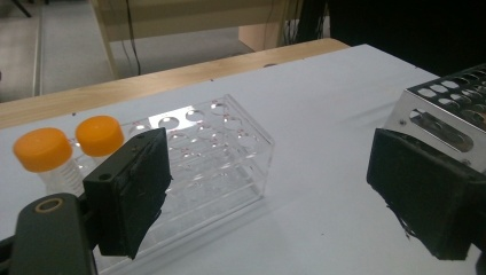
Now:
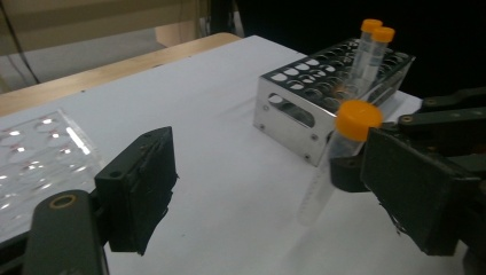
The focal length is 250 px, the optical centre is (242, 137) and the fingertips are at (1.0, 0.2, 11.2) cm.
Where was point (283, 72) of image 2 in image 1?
[430, 88]
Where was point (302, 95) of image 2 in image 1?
[460, 116]
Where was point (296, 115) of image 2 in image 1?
[443, 135]
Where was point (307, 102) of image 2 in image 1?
[468, 124]
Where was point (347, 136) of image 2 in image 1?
out of view
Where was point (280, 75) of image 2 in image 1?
[427, 90]
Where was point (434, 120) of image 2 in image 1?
out of view
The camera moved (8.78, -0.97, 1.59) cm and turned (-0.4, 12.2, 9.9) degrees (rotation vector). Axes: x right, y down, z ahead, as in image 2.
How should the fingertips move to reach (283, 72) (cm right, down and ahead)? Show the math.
Same point in image 1: (430, 88)
Lens distortion: small
With the camera's turn undone = (430, 88) rotated by (0.4, -12.2, -9.9) degrees = (348, 68)
Disparity in x = 348 − 283 = 65 px
Pixels from centre = 348 − 242 = 106 px
Depth = (focal length × move right − pixels from centre × move ahead) / disparity = (250 × 8.78 − 106 × 1.59) / 65 = (2195 − 168.54) / 65 = 2026.46 / 65 = 31.2 cm
Right of the camera = (x − centre x) × depth / focal length = (283 − 242) × 31.2 / 250 = 5.1 cm
Down from the camera = (y − centre y) × depth / focal length = (72 − 137) × 31.2 / 250 = -8.1 cm
Offset = (right, down, depth) − fingertips = (5.1, -8.1, 31.2) − (1.0, 0.2, 11.2) = (4.1, -8.3, 20.0) cm
Would closing now pinch that exact spot? no
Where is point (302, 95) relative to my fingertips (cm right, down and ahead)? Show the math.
Same point in image 1: (460, 116)
Lens distortion: small
With the camera's turn undone = (460, 116) rotated by (0.4, -12.2, -9.9) degrees = (375, 89)
Disparity in x = 375 − 302 = 73 px
Pixels from centre = 375 − 242 = 133 px
Depth = (focal length × move right − pixels from centre × move ahead) / disparity = (250 × 8.78 − 133 × 1.59) / 73 = (2195 − 211.47) / 73 = 1983.53 / 73 = 27.2 cm
Right of the camera = (x − centre x) × depth / focal length = (302 − 242) × 27.2 / 250 = 6.5 cm
Down from the camera = (y − centre y) × depth / focal length = (95 − 137) × 27.2 / 250 = -4.6 cm
Offset = (right, down, depth) − fingertips = (6.5, -4.6, 27.2) − (1.0, 0.2, 11.2) = (5.5, -4.8, 16.0) cm
Would closing now pinch that exact spot? no
